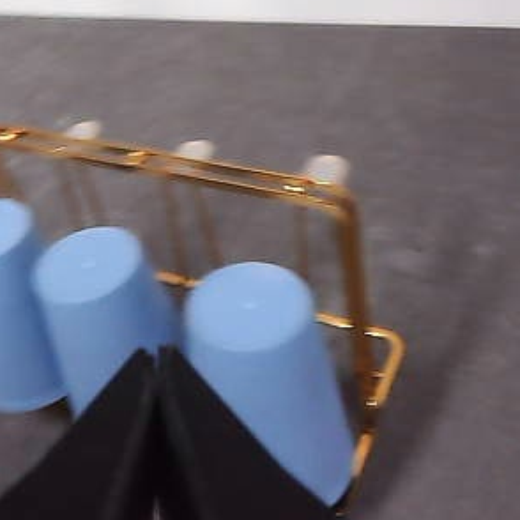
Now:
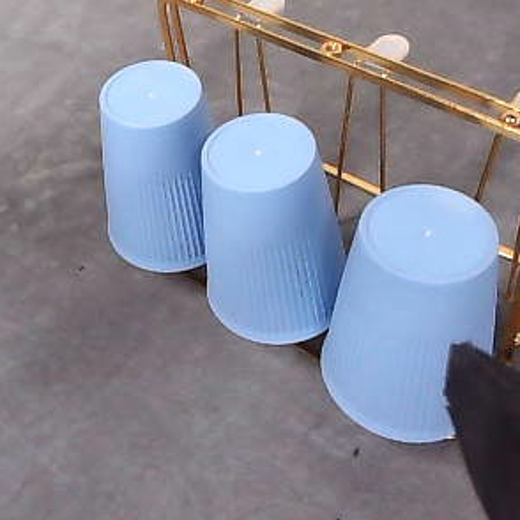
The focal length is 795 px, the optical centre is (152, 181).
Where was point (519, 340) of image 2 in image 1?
[375, 404]
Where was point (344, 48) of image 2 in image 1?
[150, 156]
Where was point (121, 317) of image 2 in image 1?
out of view
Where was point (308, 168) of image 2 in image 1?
[136, 270]
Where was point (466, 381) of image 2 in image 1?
on the gripper
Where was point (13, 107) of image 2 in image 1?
out of view
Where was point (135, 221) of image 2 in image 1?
out of view
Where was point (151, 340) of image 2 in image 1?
hidden
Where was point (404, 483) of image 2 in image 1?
out of view
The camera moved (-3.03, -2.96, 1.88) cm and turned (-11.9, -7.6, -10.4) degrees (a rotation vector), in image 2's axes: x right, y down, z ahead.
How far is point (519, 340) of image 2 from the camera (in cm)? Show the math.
Match in image 1: (375, 404)
Lens distortion: small
Without the rotation = (375, 404) rotated by (11.9, 7.6, 10.4) degrees = (452, 286)
Disparity in x = 452 − 519 = -67 px
Pixels from centre = 452 − 152 = 300 px
Depth = (focal length × move right − pixels from centre × move ahead) ÷ disparity = (795 × (-3.03) − 300 × 1.88) ÷ (-67) = (-2408.85 − 564) ÷ (-67) = -2972.85 ÷ (-67) = 44.4 cm
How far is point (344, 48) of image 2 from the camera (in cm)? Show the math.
Match in image 1: (150, 156)
Lens distortion: small
Without the rotation = (150, 156) rotated by (11.9, 7.6, 10.4) degrees = (277, -3)
Disparity in x = 277 − 344 = -67 px
Pixels from centre = 277 − 152 = 125 px
Depth = (focal length × move right − pixels from centre × move ahead) ÷ disparity = (795 × (-3.03) − 125 × 1.88) ÷ (-67) = (-2408.85 − 235) ÷ (-67) = -2643.85 ÷ (-67) = 39.5 cm
